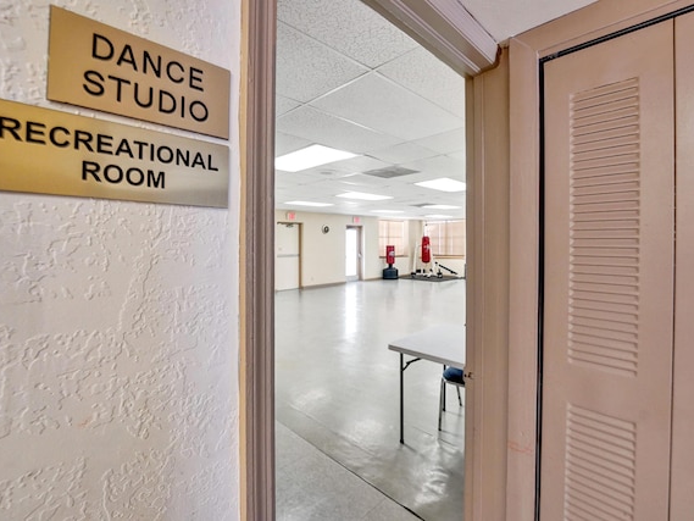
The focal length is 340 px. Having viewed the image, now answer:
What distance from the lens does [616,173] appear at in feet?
3.67

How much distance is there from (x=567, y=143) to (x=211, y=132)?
122 centimetres

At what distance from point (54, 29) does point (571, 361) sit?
158cm

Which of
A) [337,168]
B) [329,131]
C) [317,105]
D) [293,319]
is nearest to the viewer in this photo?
[317,105]

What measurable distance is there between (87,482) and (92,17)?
65cm

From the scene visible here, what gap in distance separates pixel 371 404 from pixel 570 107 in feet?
9.37

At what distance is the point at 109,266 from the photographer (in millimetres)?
487

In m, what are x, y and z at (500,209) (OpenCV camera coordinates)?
(0.65, -0.22, 1.42)

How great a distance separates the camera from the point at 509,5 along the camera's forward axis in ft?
3.80

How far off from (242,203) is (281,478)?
2.21 meters

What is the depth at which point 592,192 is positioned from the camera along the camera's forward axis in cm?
117

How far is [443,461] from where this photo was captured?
2384 millimetres

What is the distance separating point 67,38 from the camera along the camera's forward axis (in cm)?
44

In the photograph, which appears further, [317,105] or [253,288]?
[317,105]

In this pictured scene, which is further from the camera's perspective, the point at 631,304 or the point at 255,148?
the point at 631,304

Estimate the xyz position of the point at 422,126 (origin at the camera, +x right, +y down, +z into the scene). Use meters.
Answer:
(0.64, -1.15, 2.87)

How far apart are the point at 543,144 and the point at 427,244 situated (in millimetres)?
12606

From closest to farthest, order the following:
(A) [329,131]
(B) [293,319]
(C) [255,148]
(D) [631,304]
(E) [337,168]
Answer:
(C) [255,148] → (D) [631,304] → (A) [329,131] → (E) [337,168] → (B) [293,319]

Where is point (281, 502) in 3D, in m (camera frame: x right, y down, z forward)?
(-0.39, 1.43, 1.99)

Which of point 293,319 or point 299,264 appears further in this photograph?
point 299,264

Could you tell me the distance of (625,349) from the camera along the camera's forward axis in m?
1.11

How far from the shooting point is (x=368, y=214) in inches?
459

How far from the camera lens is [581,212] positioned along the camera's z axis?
47.1 inches
